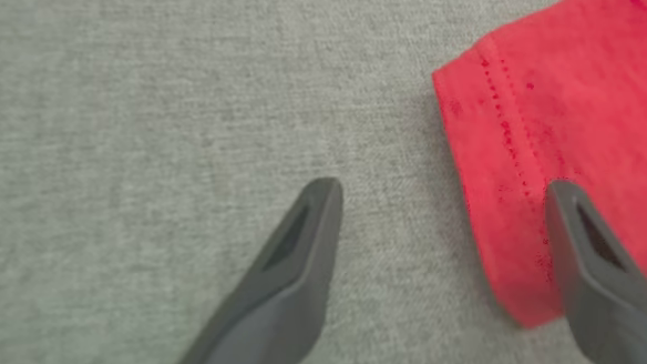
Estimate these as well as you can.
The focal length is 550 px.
**Question:** Guess how far the red hem @ column 509, row 221 is from the lens. Tell me briefly.
**Answer:** Looking through the camera, the red hem @ column 509, row 221 is about 10.8 cm away.

**Question:** Guess how far the spot at column 258, row 103 is from the lens. Tell me briefly.
**Answer:** Looking through the camera, the spot at column 258, row 103 is about 13.6 cm away.

**Question:** Guess how far the spot at column 257, row 1 is from the lens. Tell me briefly.
**Answer:** Looking through the camera, the spot at column 257, row 1 is about 15.7 cm away.

**Question:** Guess how far the spot at column 595, row 226 is from the lens. Tell me briefly.
**Answer:** Looking through the camera, the spot at column 595, row 226 is about 8.2 cm away.

**Question:** Guess how far the spot at column 76, row 22 is from the lens. Tell me briefly.
**Answer:** Looking through the camera, the spot at column 76, row 22 is about 14.9 cm away.

